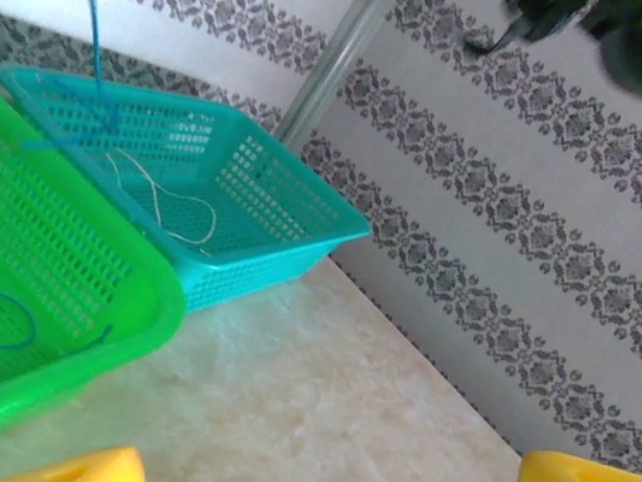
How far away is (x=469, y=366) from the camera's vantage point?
0.770m

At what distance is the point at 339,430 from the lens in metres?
0.501

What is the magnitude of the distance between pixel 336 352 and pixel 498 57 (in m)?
0.455

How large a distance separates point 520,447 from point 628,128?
0.426m

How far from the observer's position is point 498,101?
2.486ft

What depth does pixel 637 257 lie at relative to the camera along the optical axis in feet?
2.159

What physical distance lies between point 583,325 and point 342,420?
361 millimetres

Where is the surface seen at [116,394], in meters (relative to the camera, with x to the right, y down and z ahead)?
(-0.145, 0.110, 0.392)

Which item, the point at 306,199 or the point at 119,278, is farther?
the point at 306,199

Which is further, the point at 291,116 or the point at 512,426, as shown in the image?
the point at 291,116

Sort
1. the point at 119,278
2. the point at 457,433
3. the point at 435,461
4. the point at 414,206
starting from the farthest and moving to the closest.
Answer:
the point at 414,206, the point at 457,433, the point at 435,461, the point at 119,278

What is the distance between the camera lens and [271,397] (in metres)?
0.486

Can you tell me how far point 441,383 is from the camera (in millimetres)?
690

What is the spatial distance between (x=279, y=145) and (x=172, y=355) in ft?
1.170

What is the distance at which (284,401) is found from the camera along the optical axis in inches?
19.27

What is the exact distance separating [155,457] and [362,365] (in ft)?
0.974

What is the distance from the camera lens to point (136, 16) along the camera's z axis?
0.647 m

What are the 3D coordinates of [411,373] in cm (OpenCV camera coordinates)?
(11.0, 16.1, 66.7)

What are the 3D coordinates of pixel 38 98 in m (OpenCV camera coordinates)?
(-0.247, -0.125, 0.496)

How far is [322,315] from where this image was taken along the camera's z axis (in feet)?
2.163

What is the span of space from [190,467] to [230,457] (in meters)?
0.036

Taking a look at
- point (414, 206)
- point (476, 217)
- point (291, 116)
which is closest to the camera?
point (476, 217)

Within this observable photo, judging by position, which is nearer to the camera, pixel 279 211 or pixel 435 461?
pixel 435 461
